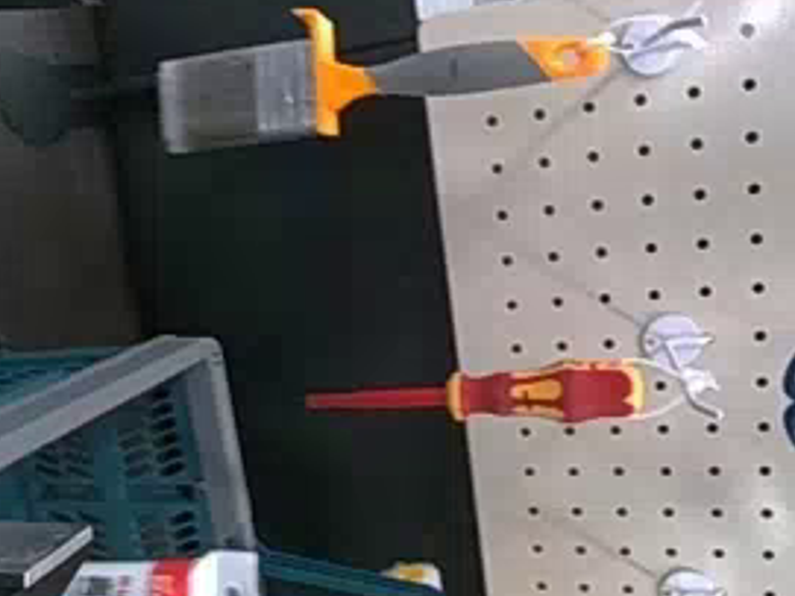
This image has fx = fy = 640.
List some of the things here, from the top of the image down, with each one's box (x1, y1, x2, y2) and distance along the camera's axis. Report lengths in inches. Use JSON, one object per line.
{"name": "white hook", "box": [593, 3, 707, 76], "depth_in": 13.8}
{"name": "white hook", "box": [640, 314, 725, 420], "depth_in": 15.2}
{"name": "red yellow screwdriver", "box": [305, 361, 645, 423], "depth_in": 12.7}

